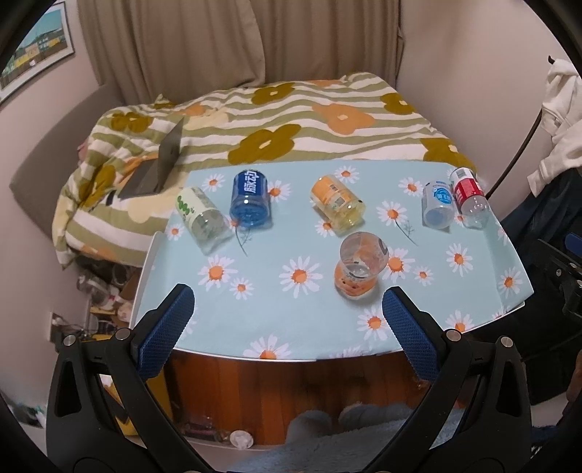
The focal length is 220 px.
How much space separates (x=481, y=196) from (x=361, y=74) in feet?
4.369

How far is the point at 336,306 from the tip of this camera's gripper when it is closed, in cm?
19.9

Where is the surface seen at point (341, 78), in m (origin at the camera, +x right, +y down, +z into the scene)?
(0.390, -1.094, 1.415)

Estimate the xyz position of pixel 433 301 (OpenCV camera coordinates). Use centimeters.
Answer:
(22.3, 12.3, 28.1)

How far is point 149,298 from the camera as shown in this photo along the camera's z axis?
0.968 feet

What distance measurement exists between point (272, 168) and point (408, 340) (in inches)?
17.69

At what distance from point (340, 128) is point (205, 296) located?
85.6cm

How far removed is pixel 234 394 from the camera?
774mm

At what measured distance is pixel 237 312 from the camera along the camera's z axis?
0.302m

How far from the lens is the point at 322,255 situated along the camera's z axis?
1.147 feet

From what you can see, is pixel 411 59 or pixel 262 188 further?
pixel 411 59

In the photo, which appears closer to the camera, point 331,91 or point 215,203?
point 215,203

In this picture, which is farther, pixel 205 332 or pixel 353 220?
pixel 353 220

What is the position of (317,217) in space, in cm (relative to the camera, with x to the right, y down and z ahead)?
(4.9, -0.9, 39.6)

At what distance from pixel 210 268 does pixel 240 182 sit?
155 mm

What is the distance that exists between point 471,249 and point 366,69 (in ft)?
5.287

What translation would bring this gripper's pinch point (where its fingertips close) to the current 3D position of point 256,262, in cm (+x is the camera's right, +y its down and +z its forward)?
(-5.2, 2.9, 21.9)

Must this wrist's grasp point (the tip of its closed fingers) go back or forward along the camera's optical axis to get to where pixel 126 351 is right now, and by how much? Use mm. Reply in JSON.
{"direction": "back", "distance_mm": 76}

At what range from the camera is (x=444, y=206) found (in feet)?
1.038

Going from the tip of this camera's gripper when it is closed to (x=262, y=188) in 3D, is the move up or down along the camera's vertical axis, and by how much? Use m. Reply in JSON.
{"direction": "up", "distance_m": 0.093}

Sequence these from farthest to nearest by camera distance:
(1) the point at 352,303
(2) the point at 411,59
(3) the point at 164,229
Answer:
(2) the point at 411,59 → (3) the point at 164,229 → (1) the point at 352,303

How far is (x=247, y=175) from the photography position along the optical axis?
38.4 centimetres

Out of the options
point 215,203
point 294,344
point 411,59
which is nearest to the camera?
point 294,344

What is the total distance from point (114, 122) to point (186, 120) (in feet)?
1.402

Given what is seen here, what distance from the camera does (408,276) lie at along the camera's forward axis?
0.313m

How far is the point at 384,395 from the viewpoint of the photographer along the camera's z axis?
0.711 m

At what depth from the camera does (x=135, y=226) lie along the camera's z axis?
697 millimetres
